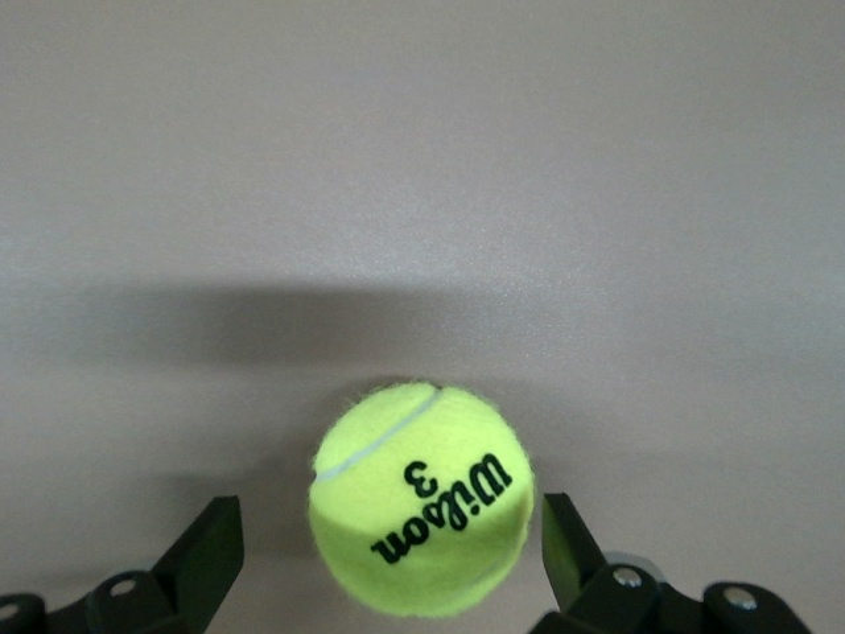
sideways + vertical offset from gripper axis to the yellow-green tennis ball
Reply in plain English.
Aligning the claw with the yellow-green tennis ball in the gripper's own frame takes 0.9 cm right and 1.2 cm up.

How far into the scene is the yellow-green tennis ball, counting from the camera? Reply in plain English.
The z-distance from the camera to the yellow-green tennis ball is 14.4 cm.

